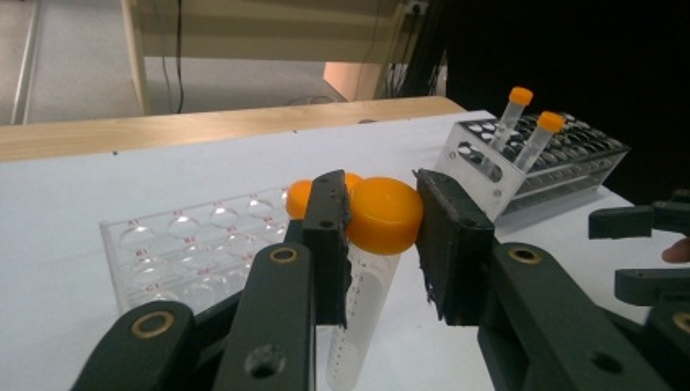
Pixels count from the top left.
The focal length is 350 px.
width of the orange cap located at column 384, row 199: 0.8 inches
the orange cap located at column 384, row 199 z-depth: 4.0 inches
